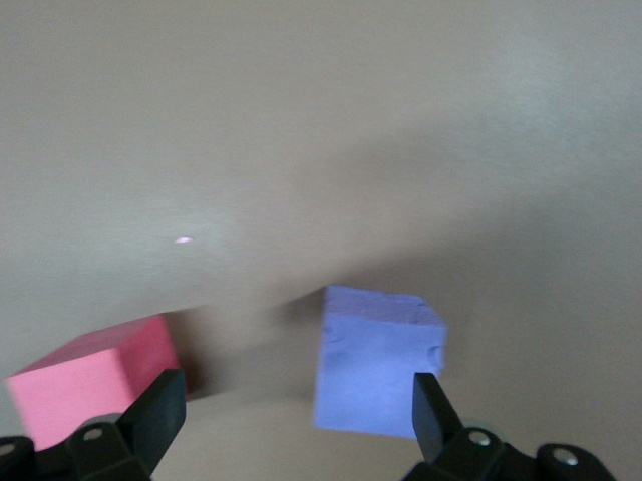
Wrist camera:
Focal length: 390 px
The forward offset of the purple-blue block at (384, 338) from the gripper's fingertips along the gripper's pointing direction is 3.3 cm.
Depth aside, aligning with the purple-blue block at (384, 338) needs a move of 4.1 cm right and 1.2 cm up.
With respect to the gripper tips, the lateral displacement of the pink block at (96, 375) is 10.8 cm left.
